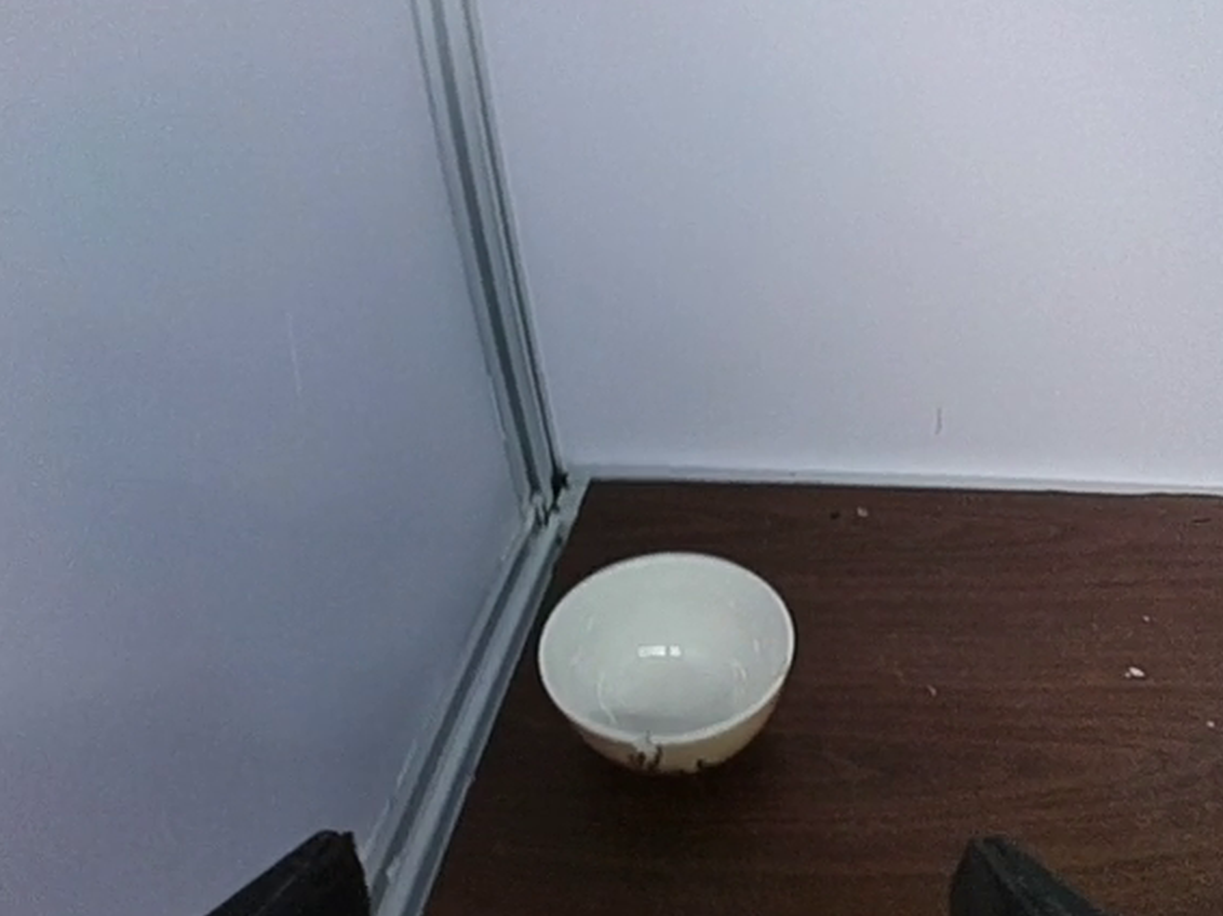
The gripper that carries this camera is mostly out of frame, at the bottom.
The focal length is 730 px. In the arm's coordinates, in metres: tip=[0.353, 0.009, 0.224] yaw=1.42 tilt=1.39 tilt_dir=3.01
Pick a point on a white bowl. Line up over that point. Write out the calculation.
White bowl: at (666, 659)
Spot straight below the gripper: below the image
Error right in the image ~ -0.016 m
Error up in the image ~ 0.216 m
Image right, in the arm's axes = (cos(yaw), sin(yaw)) = (cos(1.42), sin(1.42)) = (0.150, 0.989)
Image up, in the arm's axes = (-sin(yaw), cos(yaw)) = (-0.989, 0.150)
Move = error right * image right + error up * image up = -0.016 * (0.150, 0.989) + 0.216 * (-0.989, 0.150) = (-0.216, 0.017) m
Target = tip + move = (0.353, 0.009) + (-0.216, 0.017) = (0.137, 0.026) m
Length of the move = sqrt((-0.216)**2 + 0.017**2) = 0.217 m
Lined up before moving (within 0.02 m)? 0.217 >= 0.02, so no
